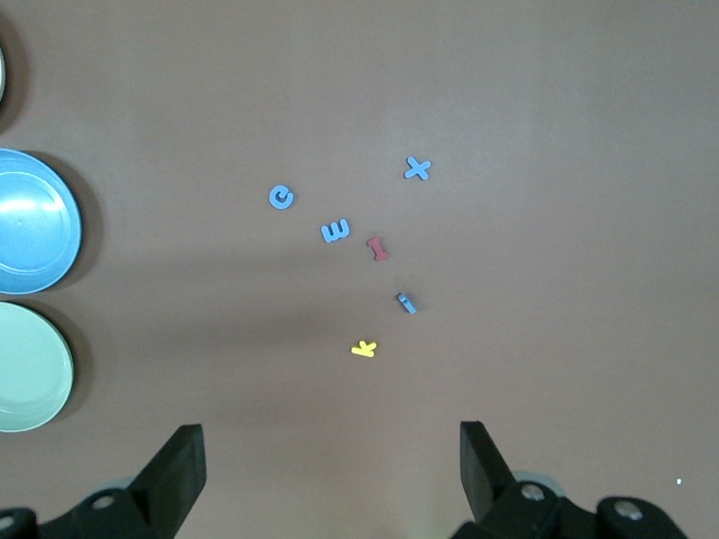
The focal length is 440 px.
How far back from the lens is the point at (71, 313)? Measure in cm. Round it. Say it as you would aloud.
Sixty-three centimetres
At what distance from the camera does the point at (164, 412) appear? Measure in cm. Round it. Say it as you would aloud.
Sixty-six centimetres
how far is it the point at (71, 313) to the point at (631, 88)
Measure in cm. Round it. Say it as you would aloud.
Eighty-four centimetres
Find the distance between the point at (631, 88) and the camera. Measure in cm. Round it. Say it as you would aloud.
Fifty-seven centimetres
